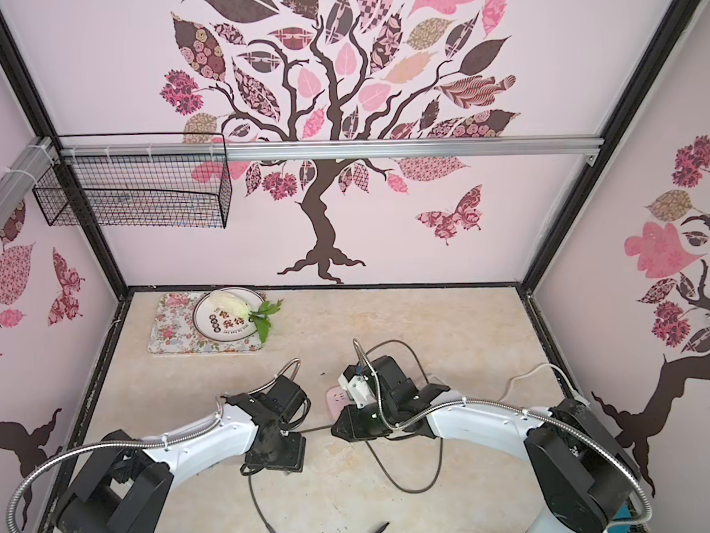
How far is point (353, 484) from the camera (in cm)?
87.9
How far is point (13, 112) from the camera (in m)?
0.830
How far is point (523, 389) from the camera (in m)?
1.018
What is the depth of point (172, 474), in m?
0.460
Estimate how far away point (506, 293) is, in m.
1.228
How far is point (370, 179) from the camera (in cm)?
104.3
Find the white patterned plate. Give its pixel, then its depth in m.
(223, 314), 1.158 m
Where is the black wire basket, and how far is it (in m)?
(134, 174), 0.949 m
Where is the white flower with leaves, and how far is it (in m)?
(234, 301), 1.126 m
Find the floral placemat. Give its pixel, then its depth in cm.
(173, 330), 113.3 cm
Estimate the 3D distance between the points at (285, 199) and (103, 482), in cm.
78.4
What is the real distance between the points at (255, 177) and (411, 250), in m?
0.479
